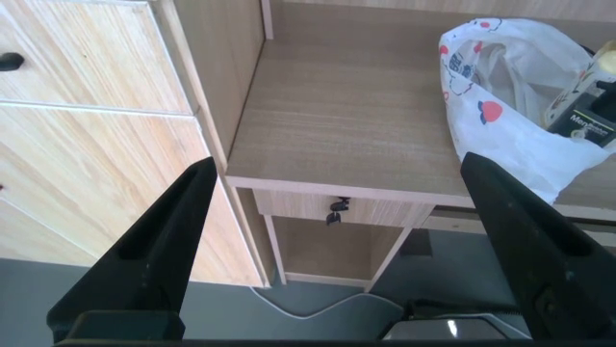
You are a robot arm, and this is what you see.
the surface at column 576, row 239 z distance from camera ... 8.6 cm
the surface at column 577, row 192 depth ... 44.9 cm
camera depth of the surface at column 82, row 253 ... 92.9 cm
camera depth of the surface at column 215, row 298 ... 103.6 cm
